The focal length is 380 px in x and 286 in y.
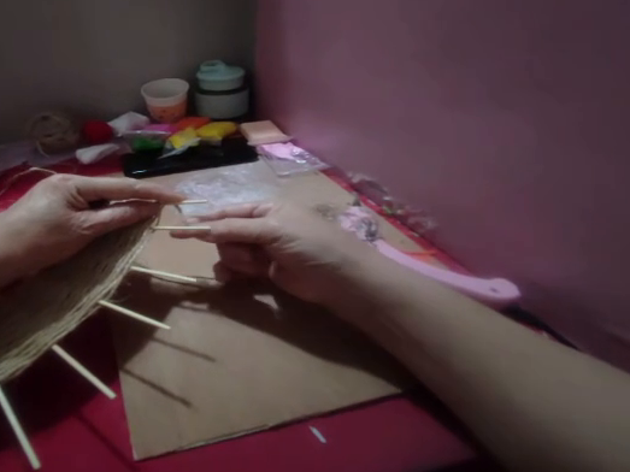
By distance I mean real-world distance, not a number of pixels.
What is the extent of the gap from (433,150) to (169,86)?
1.135 ft

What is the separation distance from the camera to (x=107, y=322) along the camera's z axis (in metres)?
0.250

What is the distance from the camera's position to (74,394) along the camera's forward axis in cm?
21.6

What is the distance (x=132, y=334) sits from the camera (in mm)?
250

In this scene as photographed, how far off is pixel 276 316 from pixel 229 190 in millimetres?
181

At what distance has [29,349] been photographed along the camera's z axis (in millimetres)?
185

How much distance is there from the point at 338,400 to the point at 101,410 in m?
0.136

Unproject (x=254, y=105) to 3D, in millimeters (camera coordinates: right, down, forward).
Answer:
(-78, -243, 521)

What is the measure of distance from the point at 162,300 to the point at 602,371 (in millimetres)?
228

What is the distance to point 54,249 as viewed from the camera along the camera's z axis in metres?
0.183

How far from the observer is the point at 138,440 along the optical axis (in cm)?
21.1

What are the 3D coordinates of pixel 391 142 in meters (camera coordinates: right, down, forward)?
(0.062, -0.109, 0.365)

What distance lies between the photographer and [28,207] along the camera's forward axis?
17.1cm

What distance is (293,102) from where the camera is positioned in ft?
1.471

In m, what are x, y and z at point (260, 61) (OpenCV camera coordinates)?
(-0.062, -0.300, 0.472)

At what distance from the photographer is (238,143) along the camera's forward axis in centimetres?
49.9
